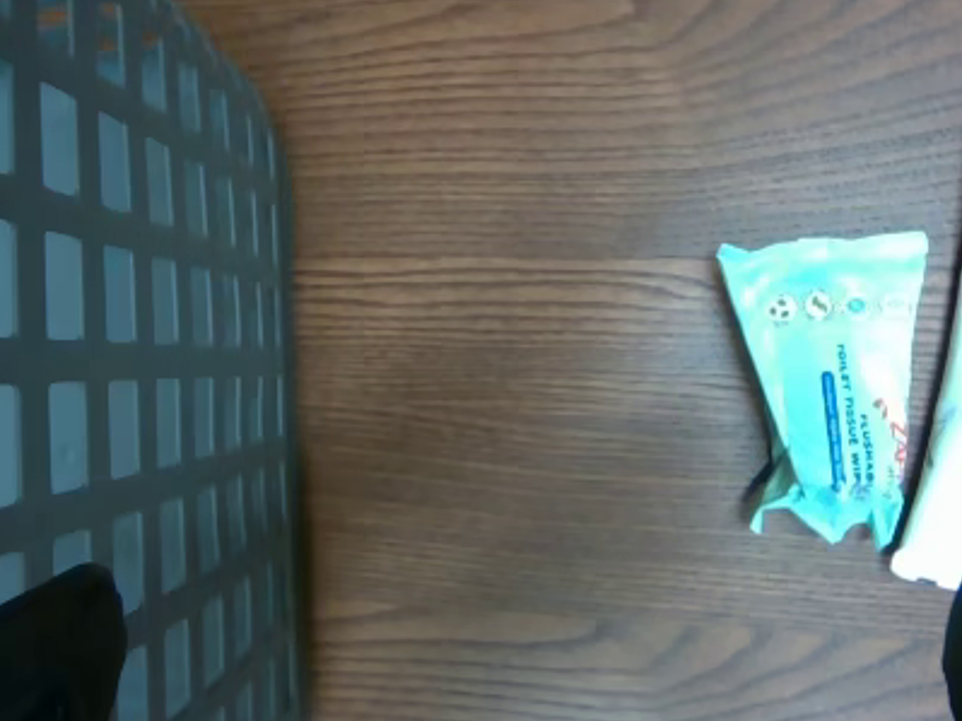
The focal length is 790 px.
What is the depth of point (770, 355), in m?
0.317
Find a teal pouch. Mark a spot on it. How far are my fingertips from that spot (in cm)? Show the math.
Where the fingertips would meet: at (513, 610), depth ≈ 9.5 cm
Teal pouch: at (820, 292), depth ≈ 32.0 cm
Forward = object depth - fingertip depth = 32.0 - 9.5 = 22.5 cm
Right of the fingertips ≈ 12.3 cm
Down from the fingertips ≈ -5.0 cm
Total distance = √(forward² + right² + down²) = √(22.5² + 12.3² + (-5.0)²) = 26.1 cm
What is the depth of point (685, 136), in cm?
35.4
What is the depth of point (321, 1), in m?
0.383
